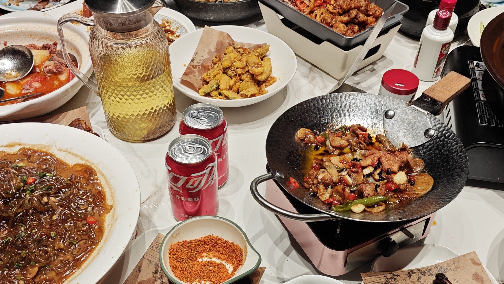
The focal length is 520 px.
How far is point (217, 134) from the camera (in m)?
0.710
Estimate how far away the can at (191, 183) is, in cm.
69.9
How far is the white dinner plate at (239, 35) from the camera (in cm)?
92.1
